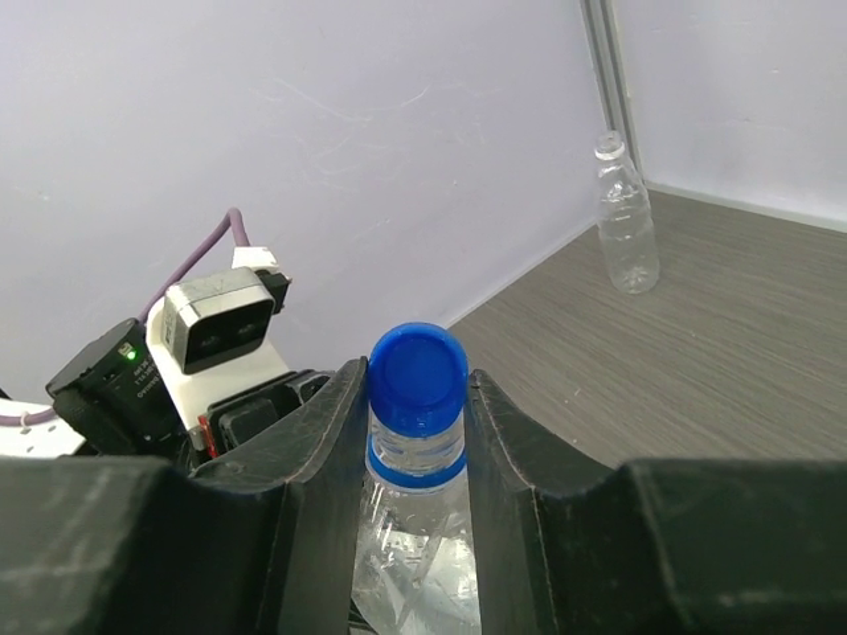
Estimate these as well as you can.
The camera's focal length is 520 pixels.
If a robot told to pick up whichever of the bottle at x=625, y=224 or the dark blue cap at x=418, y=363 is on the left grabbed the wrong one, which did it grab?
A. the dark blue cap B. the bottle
B
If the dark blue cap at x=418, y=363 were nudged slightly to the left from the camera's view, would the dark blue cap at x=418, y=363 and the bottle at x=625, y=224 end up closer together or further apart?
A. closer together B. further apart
B
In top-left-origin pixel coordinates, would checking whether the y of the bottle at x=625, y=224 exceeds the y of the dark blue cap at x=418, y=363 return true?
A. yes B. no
B
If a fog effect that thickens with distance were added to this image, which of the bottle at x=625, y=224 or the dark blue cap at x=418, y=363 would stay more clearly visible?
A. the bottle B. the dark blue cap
B
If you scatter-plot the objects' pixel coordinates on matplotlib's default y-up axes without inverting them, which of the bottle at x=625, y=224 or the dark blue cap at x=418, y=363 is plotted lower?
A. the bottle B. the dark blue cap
A
